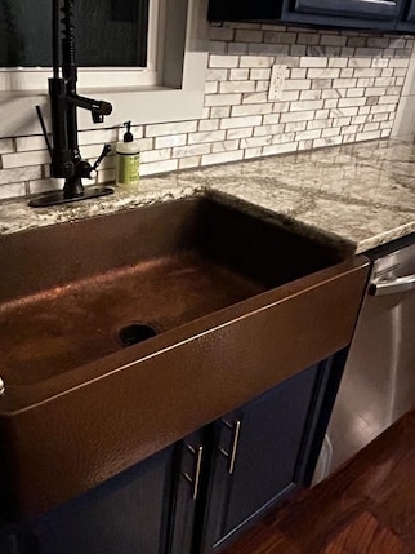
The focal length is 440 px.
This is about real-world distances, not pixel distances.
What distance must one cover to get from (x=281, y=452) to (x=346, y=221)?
2.11 ft

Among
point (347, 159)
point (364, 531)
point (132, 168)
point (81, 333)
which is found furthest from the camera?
point (347, 159)

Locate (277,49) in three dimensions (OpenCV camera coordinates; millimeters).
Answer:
(248, -836, 1591)

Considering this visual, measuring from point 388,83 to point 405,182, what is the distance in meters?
0.88

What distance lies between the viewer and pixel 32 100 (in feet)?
3.41

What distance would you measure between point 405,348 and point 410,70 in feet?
5.00

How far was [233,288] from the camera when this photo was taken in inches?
51.3

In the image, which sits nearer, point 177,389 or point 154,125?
point 177,389

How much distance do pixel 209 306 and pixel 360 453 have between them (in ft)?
3.26

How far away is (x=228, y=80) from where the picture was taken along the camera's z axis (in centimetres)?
148

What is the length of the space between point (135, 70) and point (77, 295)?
751 mm

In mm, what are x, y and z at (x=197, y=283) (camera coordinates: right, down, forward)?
(-38, 12, 1303)

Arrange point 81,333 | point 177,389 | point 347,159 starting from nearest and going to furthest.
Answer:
1. point 177,389
2. point 81,333
3. point 347,159

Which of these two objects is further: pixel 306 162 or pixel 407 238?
pixel 306 162

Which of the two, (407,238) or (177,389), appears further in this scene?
(407,238)

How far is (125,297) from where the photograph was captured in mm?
1181

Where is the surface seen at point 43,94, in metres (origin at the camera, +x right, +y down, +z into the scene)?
(-0.44, -0.49, 1.06)

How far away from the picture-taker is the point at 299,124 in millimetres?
1857

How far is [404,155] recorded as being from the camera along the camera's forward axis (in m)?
2.02

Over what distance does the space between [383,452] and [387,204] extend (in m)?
0.98

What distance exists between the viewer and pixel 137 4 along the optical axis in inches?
49.9

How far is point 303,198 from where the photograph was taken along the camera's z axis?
136cm

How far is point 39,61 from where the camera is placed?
1.12m
